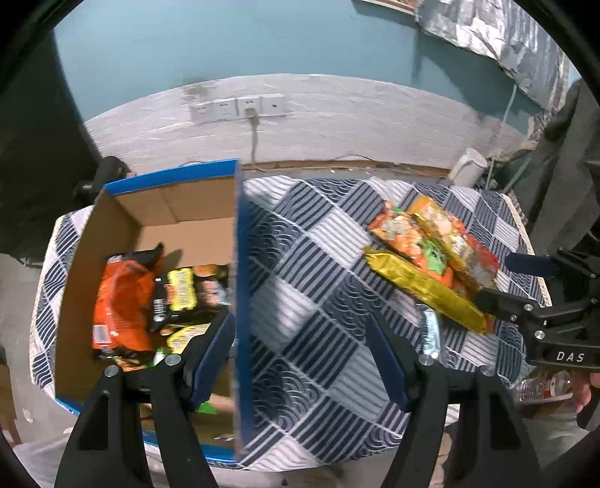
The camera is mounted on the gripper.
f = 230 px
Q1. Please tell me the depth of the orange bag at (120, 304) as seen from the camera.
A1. approx. 7.9 in

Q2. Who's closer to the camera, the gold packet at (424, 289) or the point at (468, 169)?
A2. the gold packet

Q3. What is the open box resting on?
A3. A cloth-covered table

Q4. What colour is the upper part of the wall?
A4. The upper part of the wall is light blue.

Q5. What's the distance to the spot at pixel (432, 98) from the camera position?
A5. approx. 24.2 in

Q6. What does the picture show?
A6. Black gripper arms reach over a table with a patterned cloth, an open box of packets and more packets lying beside it.

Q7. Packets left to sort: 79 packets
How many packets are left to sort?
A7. 79 packets

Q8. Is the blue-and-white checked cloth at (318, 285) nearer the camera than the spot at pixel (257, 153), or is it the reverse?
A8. the blue-and-white checked cloth at (318, 285)

